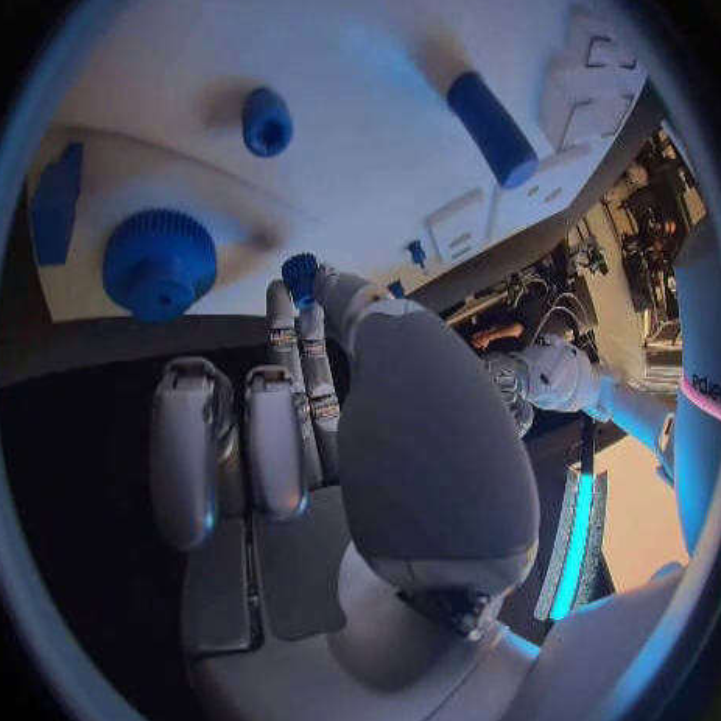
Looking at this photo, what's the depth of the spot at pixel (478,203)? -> Maybe 13.7 cm.
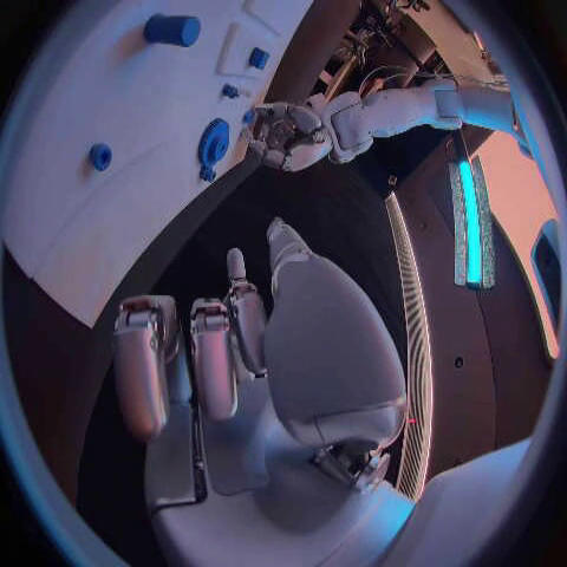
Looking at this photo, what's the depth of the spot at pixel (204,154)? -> Maybe 17.6 cm.
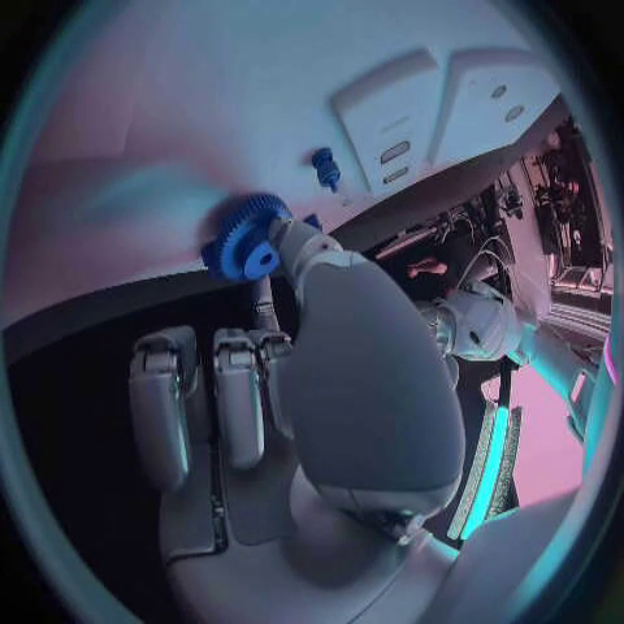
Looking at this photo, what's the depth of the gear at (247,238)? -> Maybe 12.3 cm.
